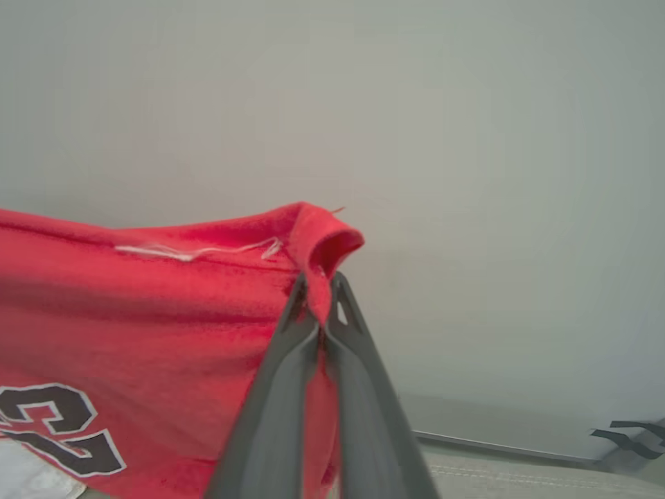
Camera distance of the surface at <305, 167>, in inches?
about 11.0 inches
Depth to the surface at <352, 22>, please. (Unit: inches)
about 9.1 inches
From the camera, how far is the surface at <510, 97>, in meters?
about 0.238 meters
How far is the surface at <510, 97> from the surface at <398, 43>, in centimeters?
about 8.5 centimeters
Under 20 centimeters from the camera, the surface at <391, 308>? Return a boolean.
false
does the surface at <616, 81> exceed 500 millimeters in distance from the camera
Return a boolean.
false
